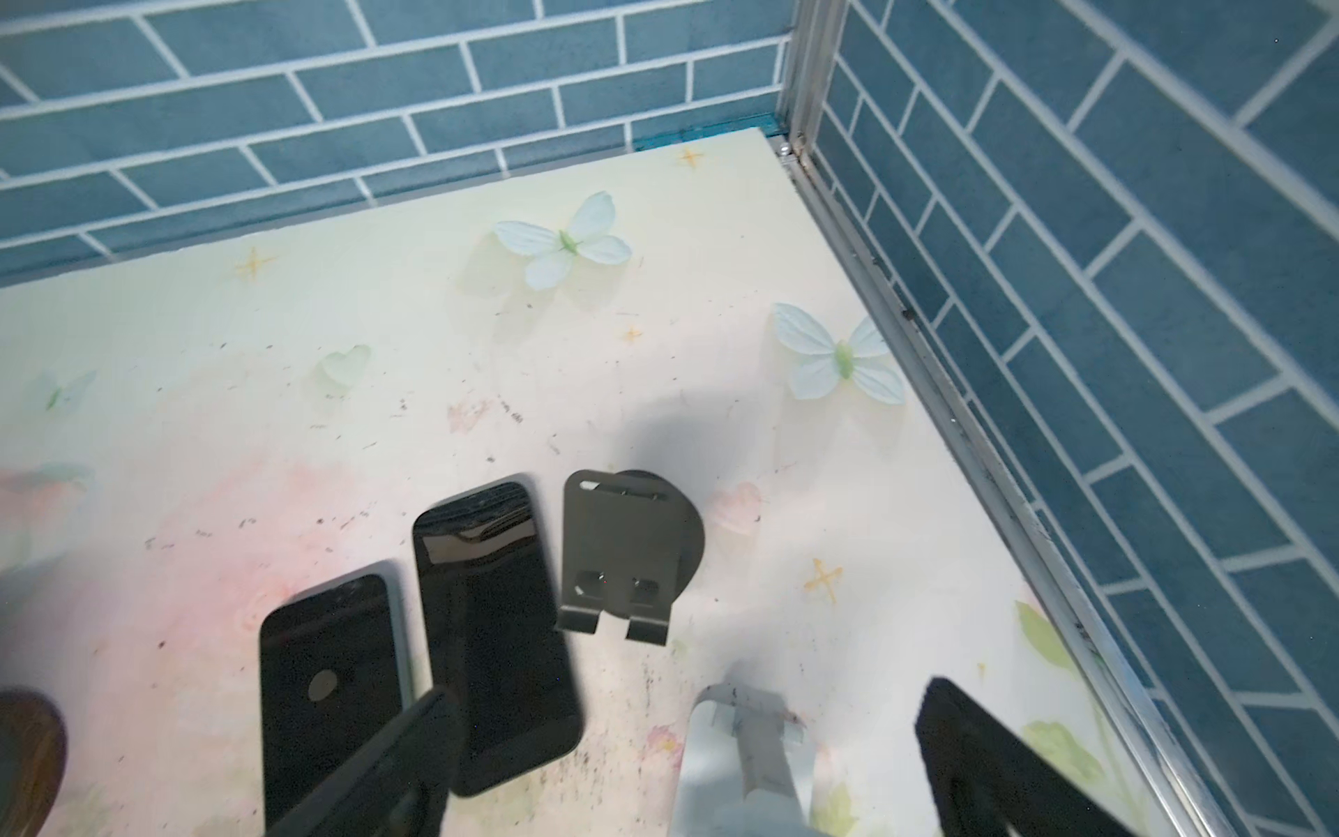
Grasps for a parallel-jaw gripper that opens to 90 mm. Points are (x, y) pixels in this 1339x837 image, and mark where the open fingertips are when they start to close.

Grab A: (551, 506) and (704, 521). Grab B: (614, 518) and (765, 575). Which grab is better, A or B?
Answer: A

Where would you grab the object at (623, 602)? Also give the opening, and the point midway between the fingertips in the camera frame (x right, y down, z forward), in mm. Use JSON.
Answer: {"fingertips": [[550, 508], [698, 560]], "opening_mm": 80, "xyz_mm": [-30, 46, 240]}

